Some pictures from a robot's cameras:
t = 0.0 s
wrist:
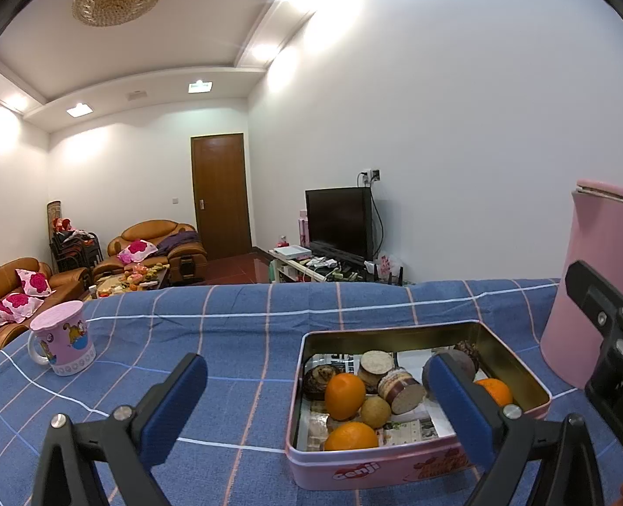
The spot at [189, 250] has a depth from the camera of 304.3 centimeters.
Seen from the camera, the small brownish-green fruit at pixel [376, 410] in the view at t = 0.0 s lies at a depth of 17.9 centimeters.
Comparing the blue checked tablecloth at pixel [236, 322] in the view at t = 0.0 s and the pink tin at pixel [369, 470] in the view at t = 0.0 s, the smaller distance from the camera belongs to the pink tin.
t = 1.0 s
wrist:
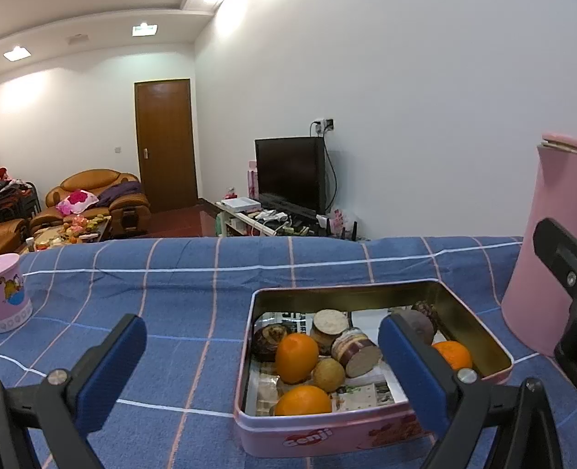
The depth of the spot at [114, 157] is 344.8 centimeters.
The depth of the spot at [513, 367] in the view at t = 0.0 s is 17.5 centimeters.
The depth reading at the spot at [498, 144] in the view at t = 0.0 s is 85.4 centimeters.
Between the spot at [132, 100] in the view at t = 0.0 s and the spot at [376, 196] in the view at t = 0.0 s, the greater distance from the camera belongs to the spot at [132, 100] in the view at t = 0.0 s.
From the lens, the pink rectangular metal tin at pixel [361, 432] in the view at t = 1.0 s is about 13.2 centimeters away.
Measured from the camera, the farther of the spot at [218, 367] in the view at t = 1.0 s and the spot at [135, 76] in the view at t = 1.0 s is the spot at [135, 76] in the view at t = 1.0 s.
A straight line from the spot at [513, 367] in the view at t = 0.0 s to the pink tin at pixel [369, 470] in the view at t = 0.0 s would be 16.3 centimeters long.
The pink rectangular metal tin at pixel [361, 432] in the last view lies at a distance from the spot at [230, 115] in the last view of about 316.2 centimeters.
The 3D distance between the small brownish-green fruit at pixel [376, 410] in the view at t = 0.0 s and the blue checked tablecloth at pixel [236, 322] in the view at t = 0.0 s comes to 20.3 centimeters.
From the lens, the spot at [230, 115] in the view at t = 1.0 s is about 287.2 centimeters away.
